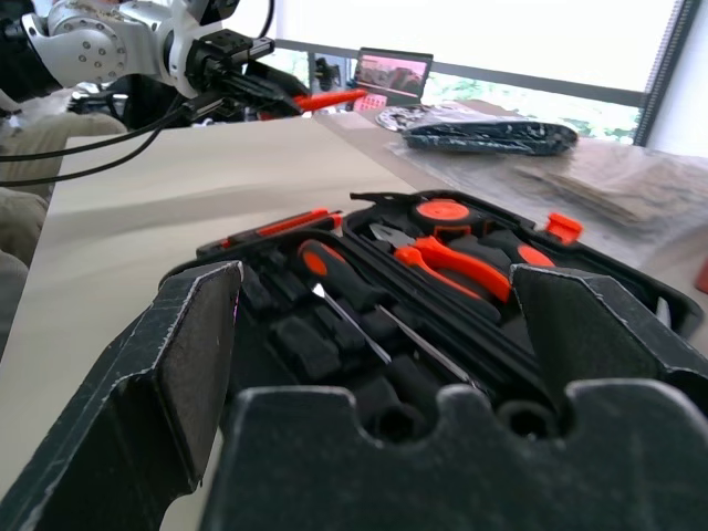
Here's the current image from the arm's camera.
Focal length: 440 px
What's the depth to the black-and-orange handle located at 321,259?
32.5 centimetres.
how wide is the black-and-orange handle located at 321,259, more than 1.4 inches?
no
